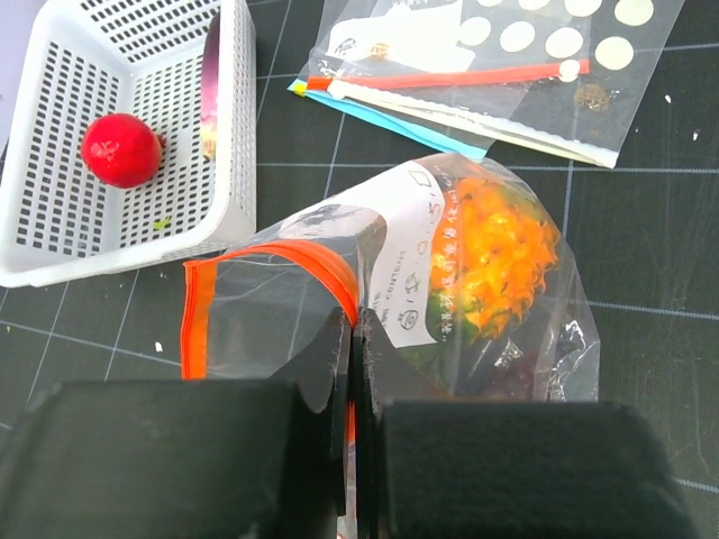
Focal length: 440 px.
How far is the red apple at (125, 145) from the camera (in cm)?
46.5
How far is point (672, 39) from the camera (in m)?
0.351
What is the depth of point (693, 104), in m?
0.333
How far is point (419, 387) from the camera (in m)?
0.084
